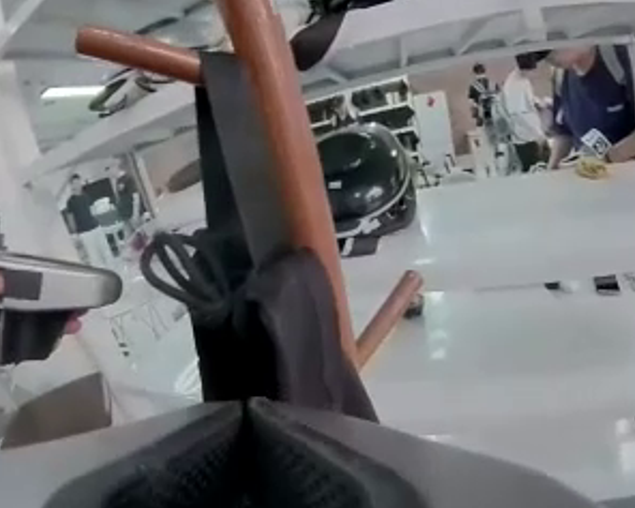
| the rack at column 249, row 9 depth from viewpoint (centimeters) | 14.1 |
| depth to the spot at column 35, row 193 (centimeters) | 89.1 |
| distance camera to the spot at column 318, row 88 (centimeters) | 104.7 |
